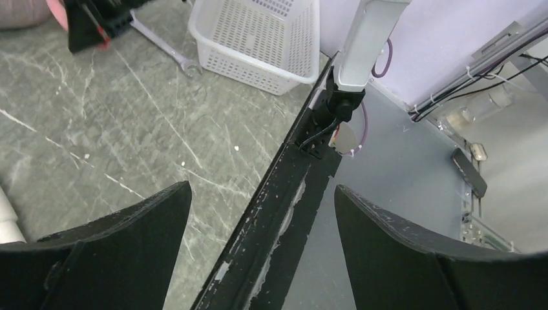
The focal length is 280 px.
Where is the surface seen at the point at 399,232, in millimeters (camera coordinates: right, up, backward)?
(38, -23, -83)

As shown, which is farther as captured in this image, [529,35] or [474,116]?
[474,116]

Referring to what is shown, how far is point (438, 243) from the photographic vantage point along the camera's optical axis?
74mm

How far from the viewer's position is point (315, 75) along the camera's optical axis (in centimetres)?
56.1

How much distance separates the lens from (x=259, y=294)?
1.429 feet

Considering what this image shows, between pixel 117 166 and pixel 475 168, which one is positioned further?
pixel 475 168

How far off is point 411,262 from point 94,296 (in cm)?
8.1

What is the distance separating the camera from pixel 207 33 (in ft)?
2.01

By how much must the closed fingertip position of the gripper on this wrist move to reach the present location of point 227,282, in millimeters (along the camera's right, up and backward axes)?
(-64, -176, -278)

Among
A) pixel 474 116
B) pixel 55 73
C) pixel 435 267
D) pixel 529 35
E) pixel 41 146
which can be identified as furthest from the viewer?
pixel 474 116

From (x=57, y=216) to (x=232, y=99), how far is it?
0.36 meters

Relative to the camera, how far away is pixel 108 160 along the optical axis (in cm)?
43.3

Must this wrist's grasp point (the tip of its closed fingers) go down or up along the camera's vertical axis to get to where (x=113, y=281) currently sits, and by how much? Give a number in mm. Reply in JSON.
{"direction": "down", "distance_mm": 18}

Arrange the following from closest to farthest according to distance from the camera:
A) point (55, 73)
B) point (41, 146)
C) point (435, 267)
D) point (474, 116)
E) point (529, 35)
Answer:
point (435, 267) → point (41, 146) → point (55, 73) → point (529, 35) → point (474, 116)

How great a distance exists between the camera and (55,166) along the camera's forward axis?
40.0 cm

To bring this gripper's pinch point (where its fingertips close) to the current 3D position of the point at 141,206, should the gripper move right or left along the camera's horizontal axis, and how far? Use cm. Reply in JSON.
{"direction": "left", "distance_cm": 4.4}

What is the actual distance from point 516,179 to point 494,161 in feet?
0.30

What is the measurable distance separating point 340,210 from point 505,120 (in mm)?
967

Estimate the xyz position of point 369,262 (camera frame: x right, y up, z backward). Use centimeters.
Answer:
(3.3, -3.6, -9.6)

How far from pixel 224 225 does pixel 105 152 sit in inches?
8.69

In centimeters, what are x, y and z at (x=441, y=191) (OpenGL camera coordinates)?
(45.0, -9.3, -74.0)

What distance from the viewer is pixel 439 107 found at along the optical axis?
2.613ft

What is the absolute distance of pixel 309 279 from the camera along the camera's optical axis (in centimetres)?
48.0

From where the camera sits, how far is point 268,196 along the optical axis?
1.709ft

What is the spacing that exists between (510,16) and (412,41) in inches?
7.65

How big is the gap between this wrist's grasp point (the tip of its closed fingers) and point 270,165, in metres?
0.41

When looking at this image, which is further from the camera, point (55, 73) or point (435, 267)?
point (55, 73)
